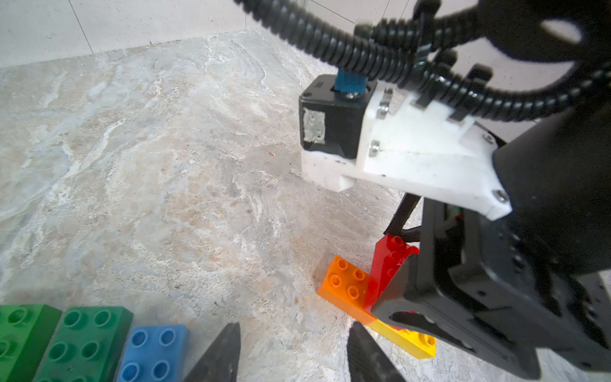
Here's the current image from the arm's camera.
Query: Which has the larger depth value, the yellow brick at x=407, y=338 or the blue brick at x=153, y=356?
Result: yellow brick
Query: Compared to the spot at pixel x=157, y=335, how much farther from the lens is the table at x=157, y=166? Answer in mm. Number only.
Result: 91
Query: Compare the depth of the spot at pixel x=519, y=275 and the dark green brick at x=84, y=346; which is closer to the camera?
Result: spot at pixel x=519, y=275
